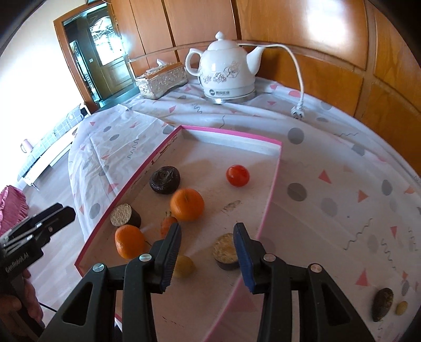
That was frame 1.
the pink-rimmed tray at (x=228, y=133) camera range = 25.6cm
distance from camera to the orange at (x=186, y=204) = 18.2cm
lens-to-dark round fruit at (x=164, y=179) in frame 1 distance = 21.8cm
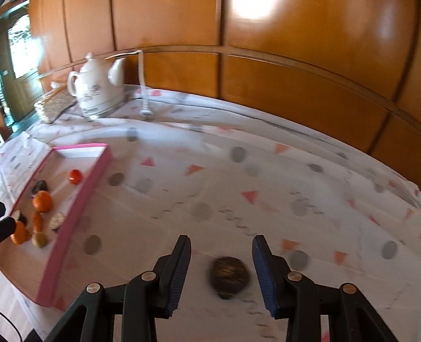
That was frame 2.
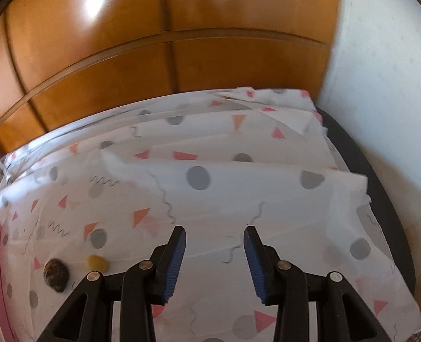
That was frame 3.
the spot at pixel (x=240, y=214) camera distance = 21.1cm
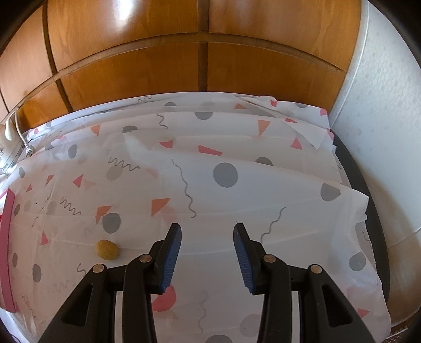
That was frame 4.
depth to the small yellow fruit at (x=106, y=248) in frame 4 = 14.7cm
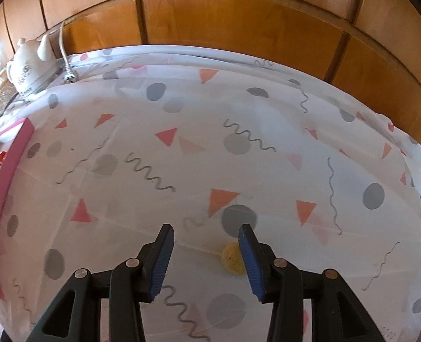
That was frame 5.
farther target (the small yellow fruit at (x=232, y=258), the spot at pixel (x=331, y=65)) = the spot at pixel (x=331, y=65)
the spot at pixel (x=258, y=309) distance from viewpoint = 10.9cm
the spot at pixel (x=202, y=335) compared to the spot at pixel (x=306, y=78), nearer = the spot at pixel (x=202, y=335)
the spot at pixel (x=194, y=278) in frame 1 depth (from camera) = 15.4cm
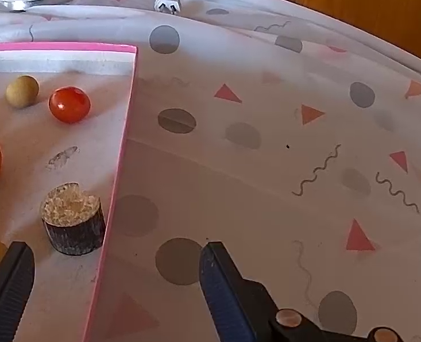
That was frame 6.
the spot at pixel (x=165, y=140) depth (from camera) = 26.1cm
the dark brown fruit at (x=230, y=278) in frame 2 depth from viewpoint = 17.6cm
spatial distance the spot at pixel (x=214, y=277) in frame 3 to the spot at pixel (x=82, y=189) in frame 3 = 25.6cm
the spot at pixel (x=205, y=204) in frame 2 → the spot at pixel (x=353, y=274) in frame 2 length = 24.7cm
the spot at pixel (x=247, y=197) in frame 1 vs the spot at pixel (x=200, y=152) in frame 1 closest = the spot at pixel (x=247, y=197) in frame 1
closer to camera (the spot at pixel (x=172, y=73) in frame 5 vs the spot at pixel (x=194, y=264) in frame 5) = the spot at pixel (x=194, y=264) in frame 5
